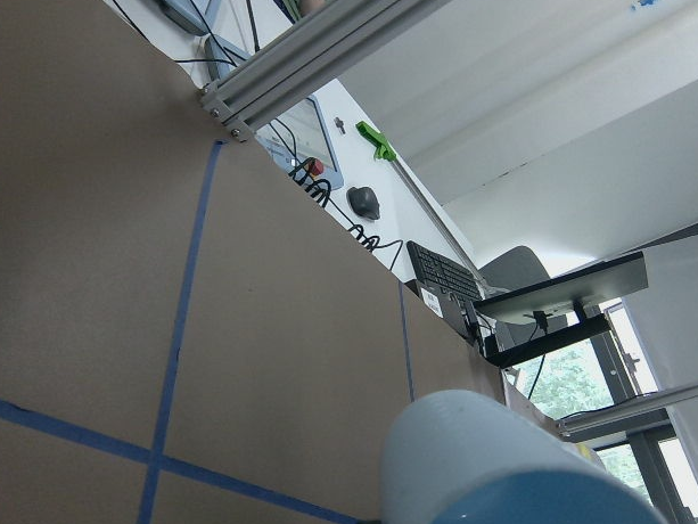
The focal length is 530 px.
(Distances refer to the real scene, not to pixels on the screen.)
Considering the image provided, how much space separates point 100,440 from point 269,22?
1.001 metres

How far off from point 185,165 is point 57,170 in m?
0.141

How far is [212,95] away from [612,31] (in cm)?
220.8

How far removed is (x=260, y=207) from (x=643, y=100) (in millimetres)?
2067

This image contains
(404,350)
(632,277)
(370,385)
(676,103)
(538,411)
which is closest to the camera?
(370,385)

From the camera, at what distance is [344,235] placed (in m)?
0.761

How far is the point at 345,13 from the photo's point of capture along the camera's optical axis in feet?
1.643

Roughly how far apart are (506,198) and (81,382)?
234.4 centimetres

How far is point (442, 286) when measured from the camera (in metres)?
1.327

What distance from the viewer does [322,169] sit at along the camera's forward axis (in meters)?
0.925

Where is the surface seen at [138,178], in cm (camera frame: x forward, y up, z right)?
(45.7, 7.2, -18.1)

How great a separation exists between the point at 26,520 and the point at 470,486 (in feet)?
0.788

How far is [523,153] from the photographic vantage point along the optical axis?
2343mm

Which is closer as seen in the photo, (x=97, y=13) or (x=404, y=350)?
(x=97, y=13)

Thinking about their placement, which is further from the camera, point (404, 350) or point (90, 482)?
point (404, 350)

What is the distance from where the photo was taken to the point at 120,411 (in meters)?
0.352

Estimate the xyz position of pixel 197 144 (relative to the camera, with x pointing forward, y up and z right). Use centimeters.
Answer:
(55.0, 12.2, -15.7)

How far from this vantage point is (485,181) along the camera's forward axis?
2388 mm

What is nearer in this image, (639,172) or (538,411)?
(538,411)

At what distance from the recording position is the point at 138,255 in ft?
1.380

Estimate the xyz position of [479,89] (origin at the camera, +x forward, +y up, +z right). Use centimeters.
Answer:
(254.8, 82.7, 62.8)

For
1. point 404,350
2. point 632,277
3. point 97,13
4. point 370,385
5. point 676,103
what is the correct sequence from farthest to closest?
1. point 676,103
2. point 632,277
3. point 404,350
4. point 370,385
5. point 97,13

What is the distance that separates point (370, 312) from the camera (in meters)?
0.731
